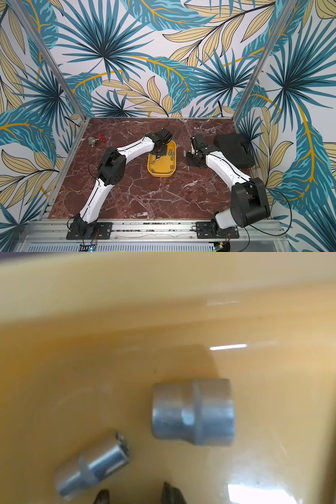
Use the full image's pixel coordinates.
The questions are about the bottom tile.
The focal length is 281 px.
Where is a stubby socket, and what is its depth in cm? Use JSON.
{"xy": [193, 412], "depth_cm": 8.1}
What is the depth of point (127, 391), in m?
0.092
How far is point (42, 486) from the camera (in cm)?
9.4
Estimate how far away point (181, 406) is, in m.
0.082
